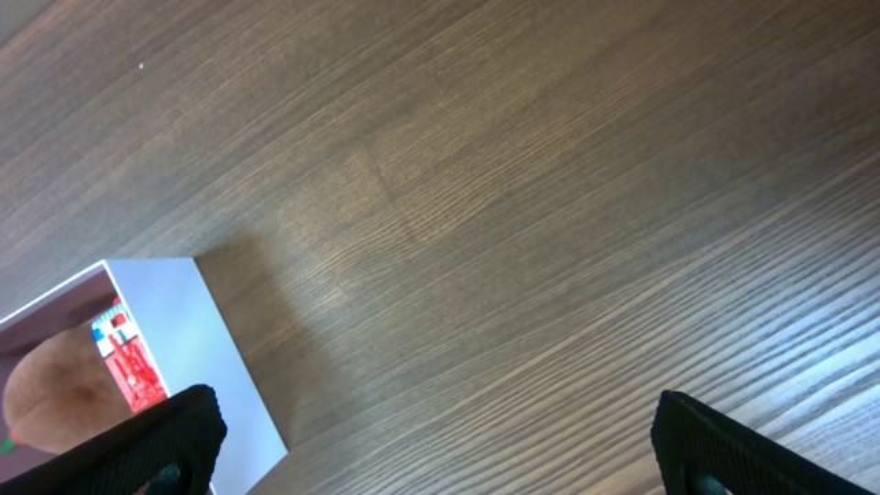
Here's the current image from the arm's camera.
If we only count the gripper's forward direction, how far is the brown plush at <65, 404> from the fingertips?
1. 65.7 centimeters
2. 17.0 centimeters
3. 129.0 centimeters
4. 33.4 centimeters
2
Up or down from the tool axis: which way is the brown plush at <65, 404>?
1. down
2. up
1
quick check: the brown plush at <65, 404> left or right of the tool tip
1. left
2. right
1
